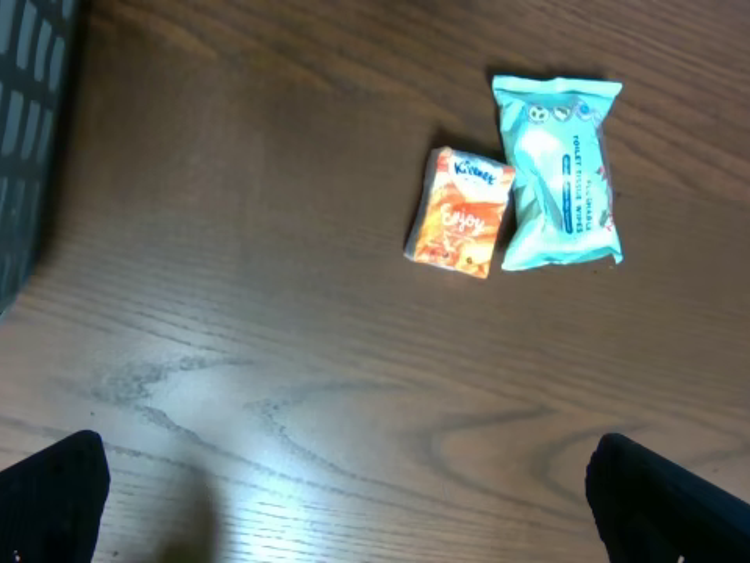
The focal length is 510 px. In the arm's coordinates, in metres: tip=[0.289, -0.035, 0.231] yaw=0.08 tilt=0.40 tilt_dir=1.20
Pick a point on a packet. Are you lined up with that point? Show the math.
Packet: pixel (553, 110)
Going straight down, the gripper lands at: (276, 297)
Offset right in the image ≈ 0.170 m
Offset up in the image ≈ 0.120 m
Image right, in the arm's axes = (cos(yaw), sin(yaw)) = (cos(0.08), sin(0.08)) = (0.997, 0.080)
Image up, in the arm's axes = (-sin(yaw), cos(yaw)) = (-0.080, 0.997)
Move = offset right * image right + offset up * image up = 0.170 * (0.997, 0.080) + 0.120 * (-0.080, 0.997) = (0.160, 0.133) m
New position = tip + move = (0.289, -0.035) + (0.160, 0.133) = (0.449, 0.098) m
Distance to move = sqrt(0.160^2 + 0.133^2) = 0.208 m
Lined up (within 0.02 m)? 0.208 >= 0.02, so no
